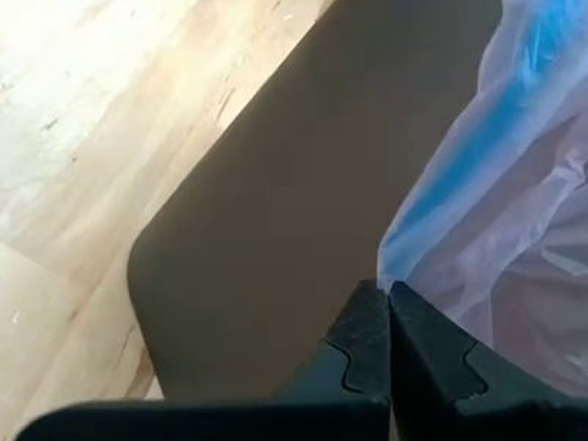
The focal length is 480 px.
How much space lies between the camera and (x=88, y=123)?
0.859 feet

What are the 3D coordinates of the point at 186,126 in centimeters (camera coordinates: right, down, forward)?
(-6.6, -5.9, 30.6)

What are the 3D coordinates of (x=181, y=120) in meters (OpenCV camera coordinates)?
(-0.070, -0.062, 0.305)

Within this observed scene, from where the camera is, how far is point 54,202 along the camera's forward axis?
23.6 centimetres

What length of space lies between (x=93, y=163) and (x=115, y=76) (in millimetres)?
60

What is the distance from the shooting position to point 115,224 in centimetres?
25.2

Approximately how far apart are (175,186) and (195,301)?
0.10m

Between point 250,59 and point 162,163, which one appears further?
point 250,59

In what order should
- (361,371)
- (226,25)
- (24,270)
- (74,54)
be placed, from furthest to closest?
(226,25), (74,54), (24,270), (361,371)

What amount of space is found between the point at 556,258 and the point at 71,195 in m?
0.22

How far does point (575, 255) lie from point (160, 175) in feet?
0.71

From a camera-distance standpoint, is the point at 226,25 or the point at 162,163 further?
the point at 226,25

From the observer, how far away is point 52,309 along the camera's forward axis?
219 mm

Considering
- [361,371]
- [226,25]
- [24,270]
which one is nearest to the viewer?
[361,371]

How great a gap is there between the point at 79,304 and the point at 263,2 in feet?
0.99

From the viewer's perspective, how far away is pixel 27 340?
20.8 cm

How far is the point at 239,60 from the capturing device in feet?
1.19

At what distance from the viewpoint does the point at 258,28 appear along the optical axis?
15.49 inches

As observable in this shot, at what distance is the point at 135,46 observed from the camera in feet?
0.99

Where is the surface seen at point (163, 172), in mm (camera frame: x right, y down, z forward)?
(-74, -28, 283)

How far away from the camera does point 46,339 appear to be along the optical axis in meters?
0.21

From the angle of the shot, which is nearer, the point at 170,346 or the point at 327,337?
the point at 327,337

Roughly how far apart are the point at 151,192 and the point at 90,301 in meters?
0.07
